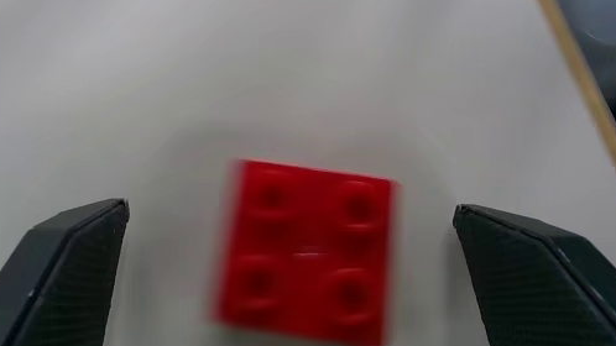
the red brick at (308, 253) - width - 3.1 cm
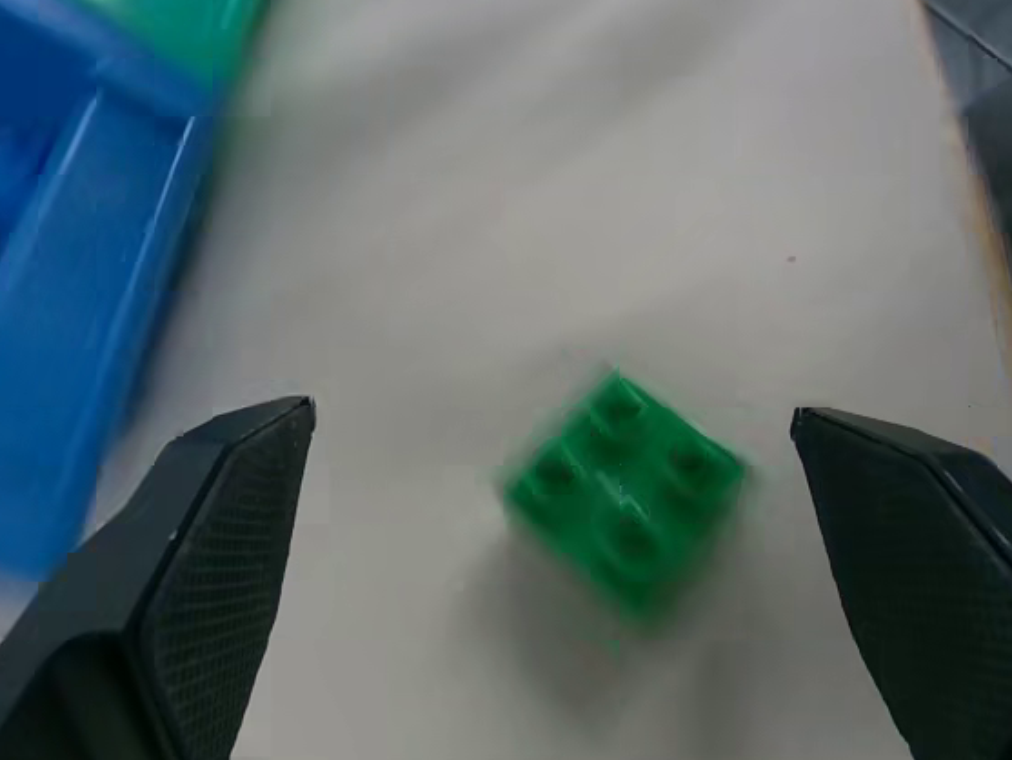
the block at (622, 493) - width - 3.4 cm
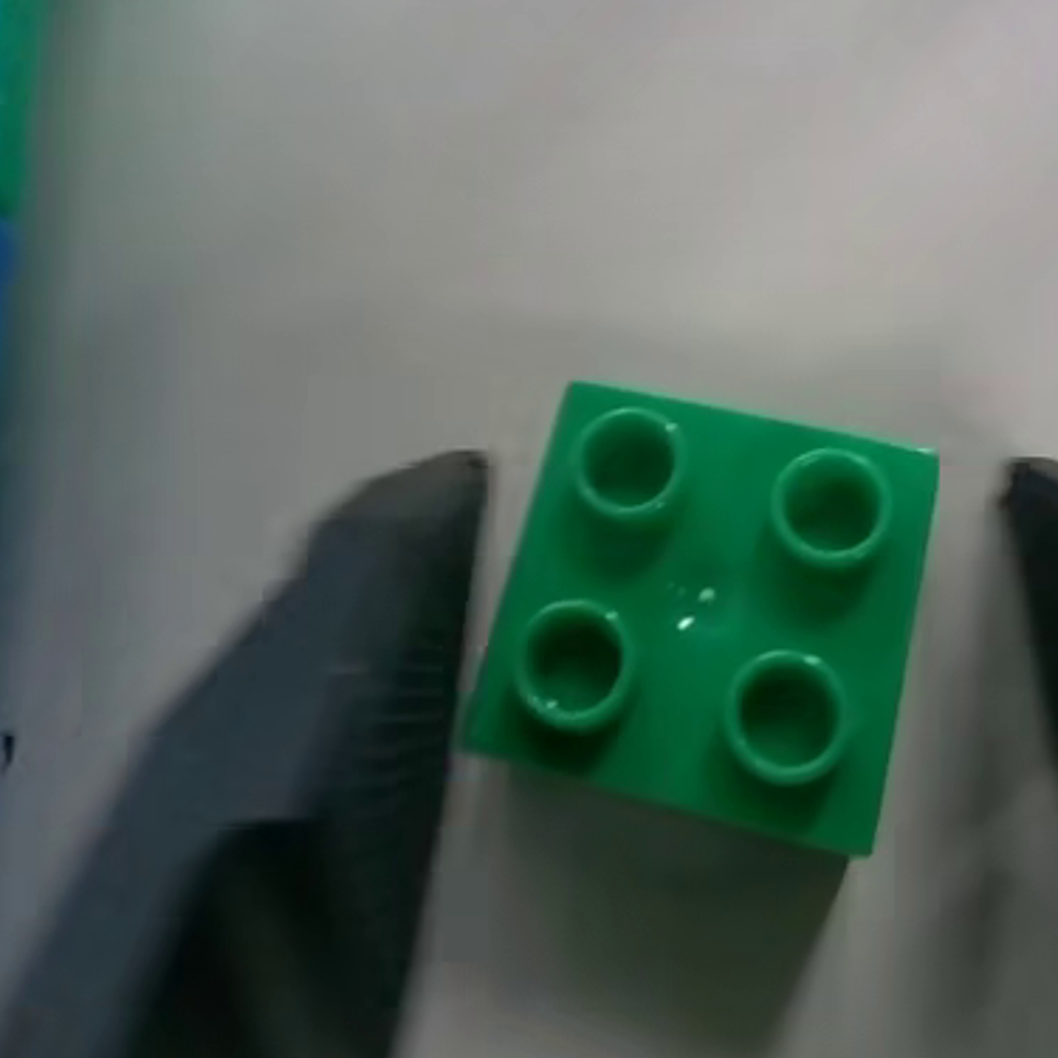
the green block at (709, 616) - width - 3.3 cm
